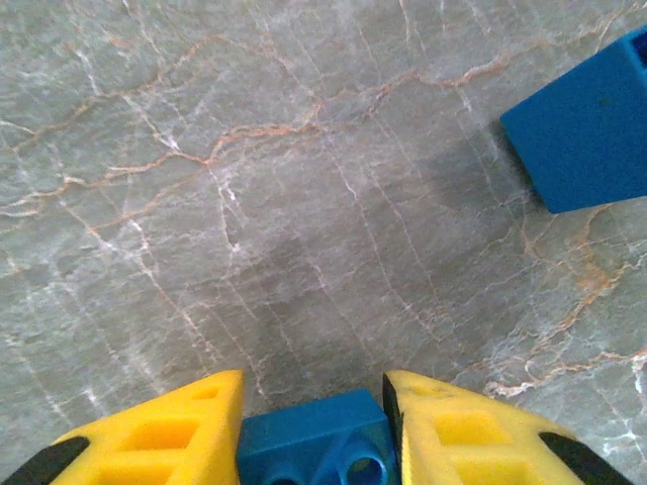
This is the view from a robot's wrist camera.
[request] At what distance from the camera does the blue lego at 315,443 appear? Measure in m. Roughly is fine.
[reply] 0.08 metres.
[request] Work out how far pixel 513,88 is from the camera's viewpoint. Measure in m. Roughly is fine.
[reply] 0.12 metres.
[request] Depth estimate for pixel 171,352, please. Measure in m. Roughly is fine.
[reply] 0.10 metres.
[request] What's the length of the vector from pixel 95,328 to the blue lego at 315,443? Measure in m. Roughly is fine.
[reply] 0.06 metres.
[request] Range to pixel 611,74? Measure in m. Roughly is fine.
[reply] 0.08 metres.
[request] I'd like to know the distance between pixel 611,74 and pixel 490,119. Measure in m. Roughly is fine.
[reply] 0.04 metres.
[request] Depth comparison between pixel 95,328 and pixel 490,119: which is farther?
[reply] Pixel 490,119.
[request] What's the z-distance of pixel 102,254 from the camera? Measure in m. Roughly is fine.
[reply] 0.10 metres.
